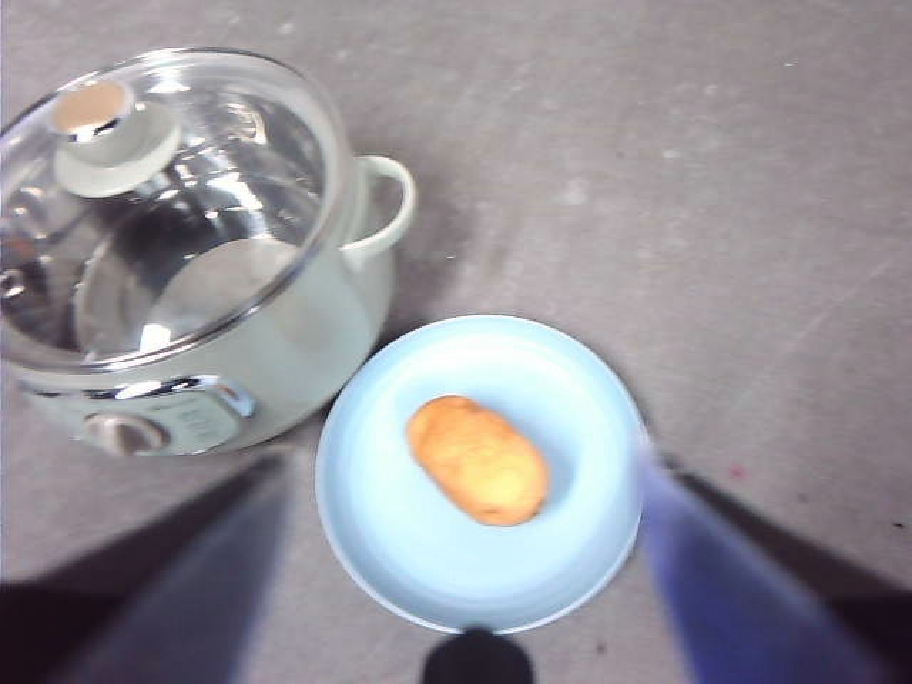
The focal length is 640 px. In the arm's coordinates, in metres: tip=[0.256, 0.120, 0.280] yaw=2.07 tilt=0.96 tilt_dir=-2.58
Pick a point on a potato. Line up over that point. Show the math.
Potato: at (486, 466)
Spot straight below the gripper: (497, 654)
Gap right in the picture ≈ -0.003 m
Gap up in the picture ≈ 0.084 m
Picture right, in the arm's axes = (cos(yaw), sin(yaw)) = (cos(2.07), sin(2.07)) = (-0.479, 0.878)
Picture up, in the arm's axes = (-sin(yaw), cos(yaw)) = (-0.878, -0.479)
Move = gap right * picture right + gap up * picture up = -0.003 * (-0.479, 0.878) + 0.084 * (-0.878, -0.479) = (-0.072, -0.043) m
Goal = tip + move = (0.256, 0.120) + (-0.072, -0.043) = (0.184, 0.077) m
Distance to move = sqrt((-0.072)^2 + (-0.043)^2) = 0.084 m
Lined up already (within 0.02 m)? 0.084 >= 0.02, so no
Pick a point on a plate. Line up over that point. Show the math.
Plate: at (451, 573)
Spot straight below the gripper: (497, 654)
Gap right in the picture ≈ -0.027 m
Gap up in the picture ≈ 0.042 m
Picture right, in the arm's axes = (cos(yaw), sin(yaw)) = (cos(2.07), sin(2.07)) = (-0.479, 0.878)
Picture up, in the arm's axes = (-sin(yaw), cos(yaw)) = (-0.878, -0.479)
Move = gap right * picture right + gap up * picture up = -0.027 * (-0.479, 0.878) + 0.042 * (-0.878, -0.479) = (-0.024, -0.044) m
Goal = tip + move = (0.256, 0.120) + (-0.024, -0.044) = (0.232, 0.076) m
Distance to move = sqrt((-0.024)^2 + (-0.044)^2) = 0.050 m
Lined up already (within 0.02 m)? 0.050 >= 0.02, so no
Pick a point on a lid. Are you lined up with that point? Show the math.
Lid: at (137, 238)
Spot straight below the gripper: (497, 654)
Gap right in the picture ≈ -0.256 m
Gap up in the picture ≈ 0.265 m
Picture right, in the arm's axes = (cos(yaw), sin(yaw)) = (cos(2.07), sin(2.07)) = (-0.479, 0.878)
Picture up, in the arm's axes = (-sin(yaw), cos(yaw)) = (-0.878, -0.479)
Move = gap right * picture right + gap up * picture up = -0.256 * (-0.479, 0.878) + 0.265 * (-0.878, -0.479) = (-0.110, -0.352) m
Goal = tip + move = (0.256, 0.120) + (-0.110, -0.352) = (0.146, -0.232) m
Distance to move = sqrt((-0.110)^2 + (-0.352)^2) = 0.369 m
Lined up (within 0.02 m)? 0.369 >= 0.02, so no
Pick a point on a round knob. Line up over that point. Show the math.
Round knob: at (121, 433)
Spot straight below the gripper: (497, 654)
Gap right in the picture ≈ -0.198 m
Gap up in the picture ≈ 0.095 m
Picture right, in the arm's axes = (cos(yaw), sin(yaw)) = (cos(2.07), sin(2.07)) = (-0.479, 0.878)
Picture up, in the arm's axes = (-sin(yaw), cos(yaw)) = (-0.878, -0.479)
Move = gap right * picture right + gap up * picture up = -0.198 * (-0.479, 0.878) + 0.095 * (-0.878, -0.479) = (0.011, -0.219) m
Goal = tip + move = (0.256, 0.120) + (0.011, -0.219) = (0.267, -0.099) m
Distance to move = sqrt(0.011^2 + (-0.219)^2) = 0.219 m
Lined up already (within 0.02 m)? 0.219 >= 0.02, so no
